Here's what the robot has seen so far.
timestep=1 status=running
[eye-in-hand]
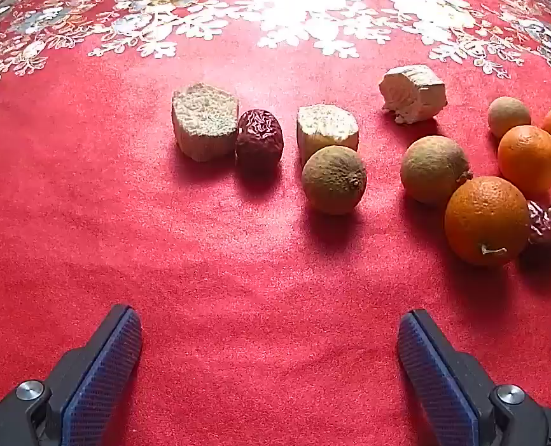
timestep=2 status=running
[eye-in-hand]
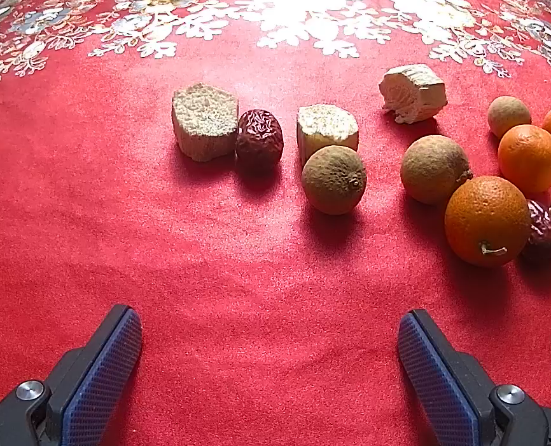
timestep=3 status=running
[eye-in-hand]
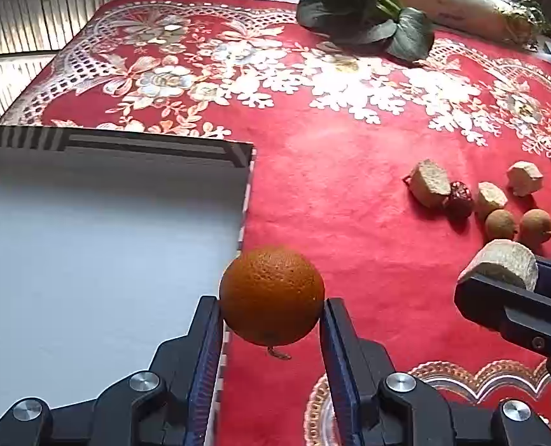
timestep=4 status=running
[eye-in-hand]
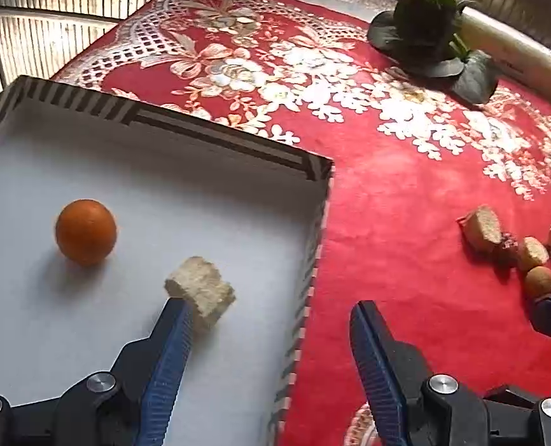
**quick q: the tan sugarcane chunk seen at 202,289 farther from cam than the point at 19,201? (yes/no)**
no

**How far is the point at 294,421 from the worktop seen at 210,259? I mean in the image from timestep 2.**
6.1 cm

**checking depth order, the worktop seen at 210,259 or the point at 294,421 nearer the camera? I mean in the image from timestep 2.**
the point at 294,421

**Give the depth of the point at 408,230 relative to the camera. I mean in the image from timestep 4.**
25.6 cm

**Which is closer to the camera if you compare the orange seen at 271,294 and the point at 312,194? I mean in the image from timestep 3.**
the orange seen at 271,294

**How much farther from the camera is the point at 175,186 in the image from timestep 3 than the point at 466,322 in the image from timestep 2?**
12.2 cm

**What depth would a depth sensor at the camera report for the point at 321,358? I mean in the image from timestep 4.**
19.1 cm

